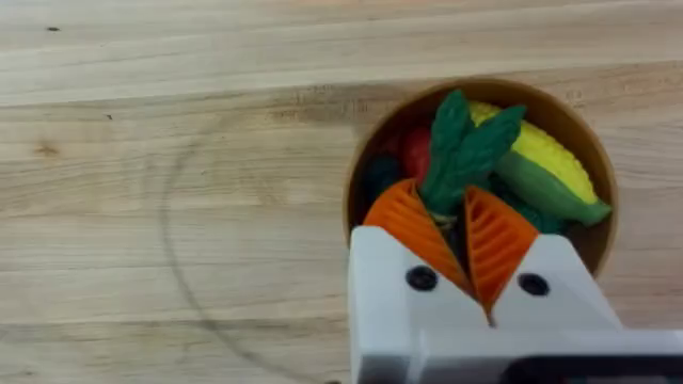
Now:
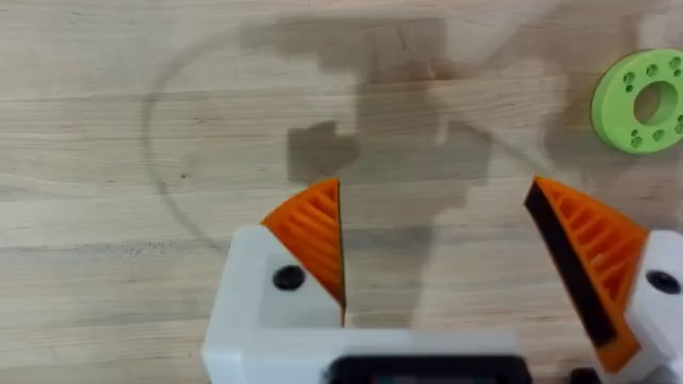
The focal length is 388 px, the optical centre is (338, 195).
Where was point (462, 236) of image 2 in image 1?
out of view
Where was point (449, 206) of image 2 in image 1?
out of view
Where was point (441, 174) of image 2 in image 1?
out of view
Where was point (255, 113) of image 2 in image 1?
out of view
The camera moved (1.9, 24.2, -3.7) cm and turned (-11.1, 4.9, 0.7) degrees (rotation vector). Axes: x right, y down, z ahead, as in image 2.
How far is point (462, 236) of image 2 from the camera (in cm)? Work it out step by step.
Same point in image 1: out of view, so can't triangulate
Depth by eye: about 27.4 cm
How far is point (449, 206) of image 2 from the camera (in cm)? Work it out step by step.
Same point in image 1: out of view, so can't triangulate
Depth by eye: about 26.9 cm
